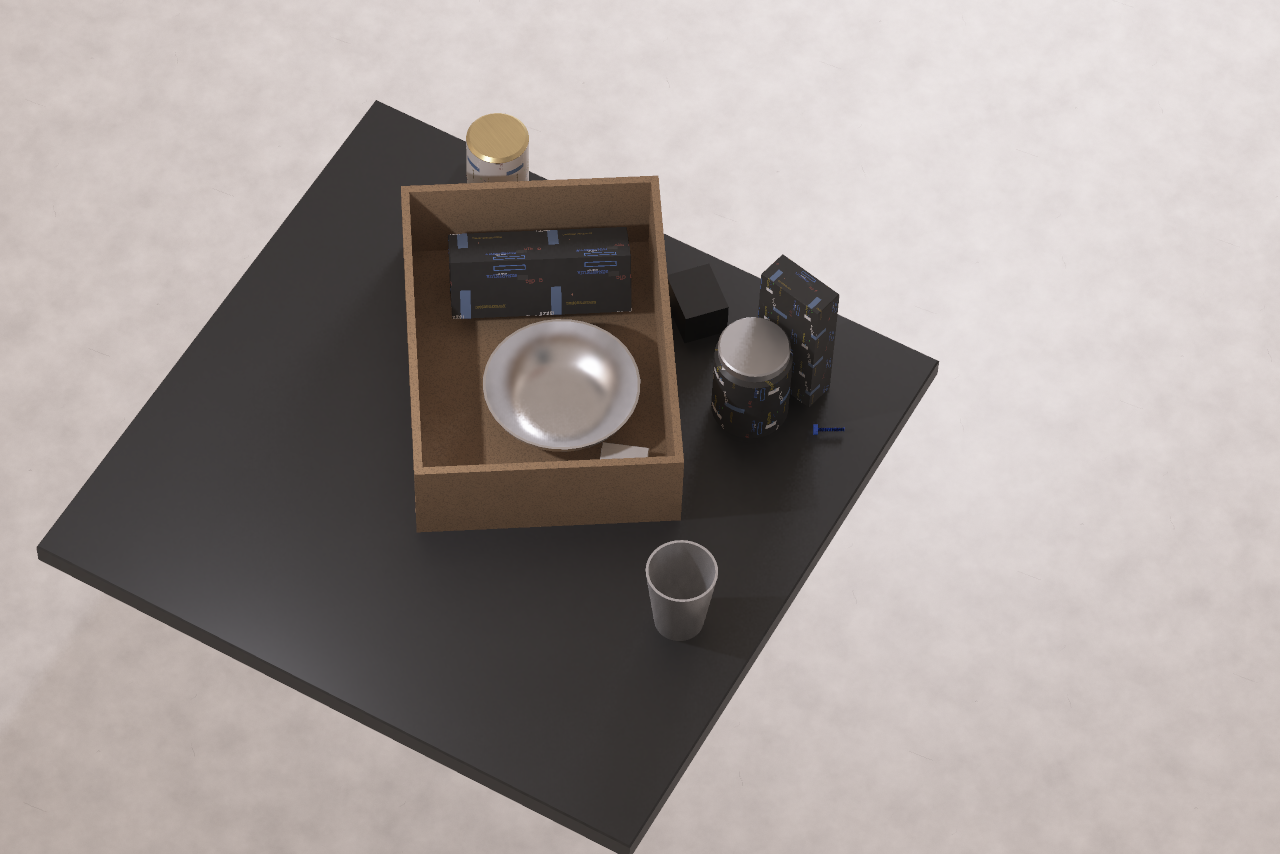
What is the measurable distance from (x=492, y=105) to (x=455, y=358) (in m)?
1.37

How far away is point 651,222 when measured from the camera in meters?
4.97

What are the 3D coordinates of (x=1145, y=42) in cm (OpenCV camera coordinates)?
(75.6, -57.5, 634.8)

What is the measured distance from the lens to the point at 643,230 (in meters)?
5.02

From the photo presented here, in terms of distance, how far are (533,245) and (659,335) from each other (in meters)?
0.18

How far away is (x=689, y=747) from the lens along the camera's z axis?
4.66m

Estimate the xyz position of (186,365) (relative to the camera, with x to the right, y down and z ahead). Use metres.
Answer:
(-0.526, -0.071, 4.928)

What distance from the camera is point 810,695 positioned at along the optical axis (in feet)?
18.73

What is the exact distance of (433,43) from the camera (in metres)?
6.32

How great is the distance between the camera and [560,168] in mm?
6192

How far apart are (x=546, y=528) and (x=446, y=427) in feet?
0.58

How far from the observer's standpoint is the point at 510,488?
474.6cm

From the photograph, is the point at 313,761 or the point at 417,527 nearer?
the point at 417,527

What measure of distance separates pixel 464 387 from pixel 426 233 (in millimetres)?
204

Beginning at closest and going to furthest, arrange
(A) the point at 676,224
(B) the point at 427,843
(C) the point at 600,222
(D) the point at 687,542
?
(D) the point at 687,542, (C) the point at 600,222, (B) the point at 427,843, (A) the point at 676,224

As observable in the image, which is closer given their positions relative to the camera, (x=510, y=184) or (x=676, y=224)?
(x=510, y=184)

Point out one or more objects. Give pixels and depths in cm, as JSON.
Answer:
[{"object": "jar", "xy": [752, 378], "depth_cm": 478.8}, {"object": "bowl", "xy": [561, 385], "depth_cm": 491.6}]

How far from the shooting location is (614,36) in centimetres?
633.1
